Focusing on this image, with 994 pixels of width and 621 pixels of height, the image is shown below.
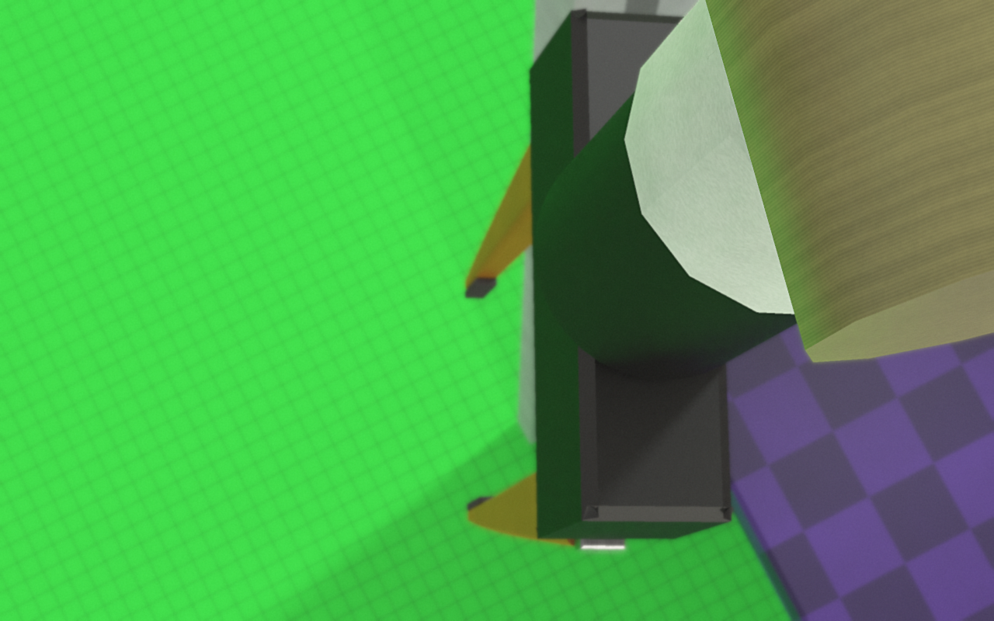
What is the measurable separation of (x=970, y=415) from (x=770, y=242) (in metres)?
0.492

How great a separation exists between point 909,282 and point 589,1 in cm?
32.5

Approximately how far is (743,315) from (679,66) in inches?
1.99

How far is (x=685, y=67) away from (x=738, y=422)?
481 mm

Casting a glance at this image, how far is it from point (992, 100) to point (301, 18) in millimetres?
1398

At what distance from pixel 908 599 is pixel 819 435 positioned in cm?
6.6

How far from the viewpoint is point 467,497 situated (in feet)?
4.960

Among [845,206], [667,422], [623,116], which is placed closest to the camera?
[845,206]

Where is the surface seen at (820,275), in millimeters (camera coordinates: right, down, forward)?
(35, -4, 224)

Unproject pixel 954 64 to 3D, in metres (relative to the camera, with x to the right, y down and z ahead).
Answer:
(0.046, -0.025, 0.209)

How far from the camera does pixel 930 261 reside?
0.210 meters

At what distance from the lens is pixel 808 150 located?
0.221m

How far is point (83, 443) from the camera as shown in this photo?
1520 mm

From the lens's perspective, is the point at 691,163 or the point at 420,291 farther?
the point at 420,291

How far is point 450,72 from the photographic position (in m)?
1.568

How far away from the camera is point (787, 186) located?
0.746ft

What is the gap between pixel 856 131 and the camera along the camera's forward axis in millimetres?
216

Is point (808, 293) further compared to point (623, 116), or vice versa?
point (623, 116)

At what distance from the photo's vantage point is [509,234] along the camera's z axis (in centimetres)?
48.2

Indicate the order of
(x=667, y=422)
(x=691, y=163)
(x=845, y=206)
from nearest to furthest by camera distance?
(x=845, y=206), (x=691, y=163), (x=667, y=422)

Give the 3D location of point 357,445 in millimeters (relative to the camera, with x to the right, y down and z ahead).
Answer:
(-103, 99, 1519)

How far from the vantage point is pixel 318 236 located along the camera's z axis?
5.073 feet

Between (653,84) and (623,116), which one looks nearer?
(653,84)
